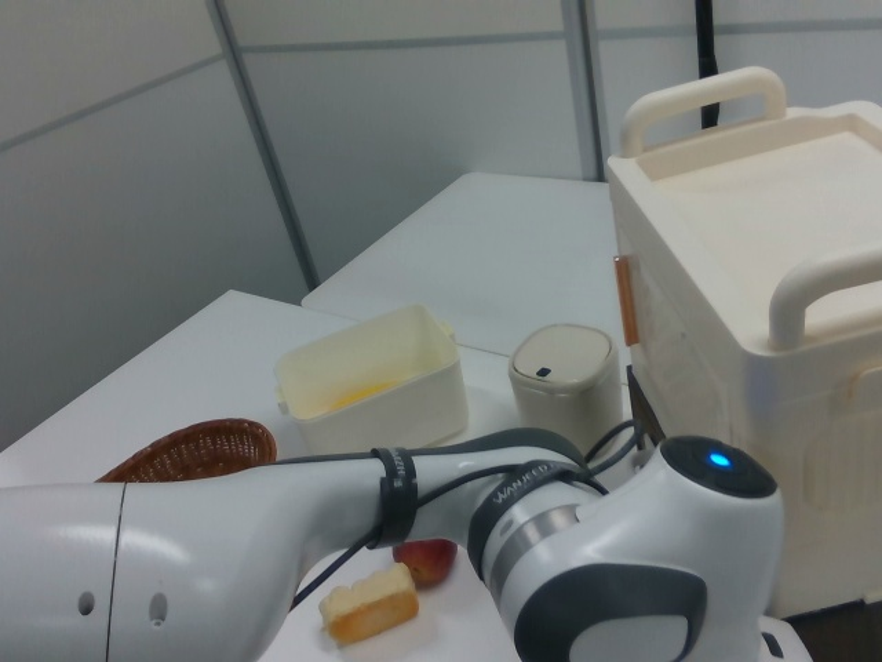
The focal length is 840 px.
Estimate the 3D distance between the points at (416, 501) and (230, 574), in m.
0.166
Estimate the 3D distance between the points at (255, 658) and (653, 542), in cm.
22.5
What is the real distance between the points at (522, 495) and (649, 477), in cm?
7.9
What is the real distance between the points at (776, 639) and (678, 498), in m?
0.173
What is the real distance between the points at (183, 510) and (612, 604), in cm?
23.3
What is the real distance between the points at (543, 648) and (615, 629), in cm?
4.2
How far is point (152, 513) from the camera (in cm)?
40.7
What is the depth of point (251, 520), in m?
0.428
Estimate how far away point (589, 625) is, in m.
0.455
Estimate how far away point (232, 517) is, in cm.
42.3
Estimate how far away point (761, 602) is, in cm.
50.1
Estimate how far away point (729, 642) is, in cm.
51.0
